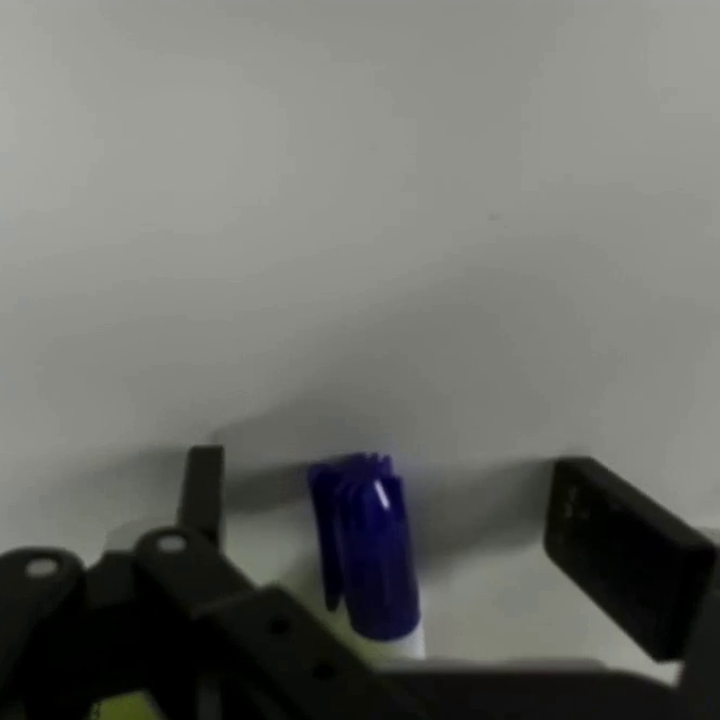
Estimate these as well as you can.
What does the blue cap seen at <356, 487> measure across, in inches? About 0.8 inches
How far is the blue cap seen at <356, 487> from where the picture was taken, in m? About 0.159 metres
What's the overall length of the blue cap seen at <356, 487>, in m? About 0.041 metres
